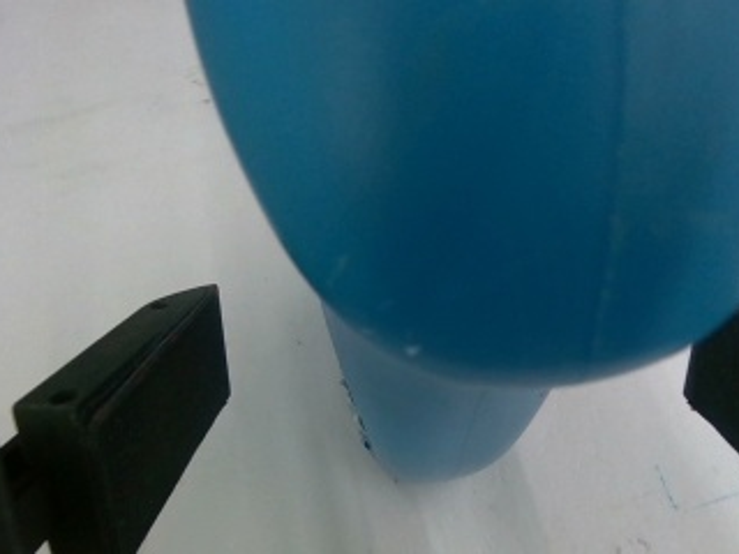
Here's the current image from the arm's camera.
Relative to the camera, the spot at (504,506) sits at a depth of 6.2 inches.
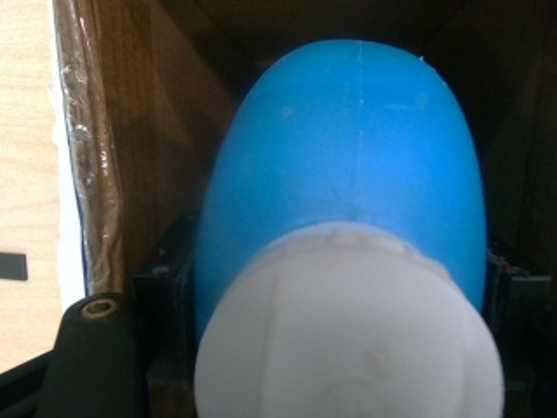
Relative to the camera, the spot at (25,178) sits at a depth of 10.5 inches.
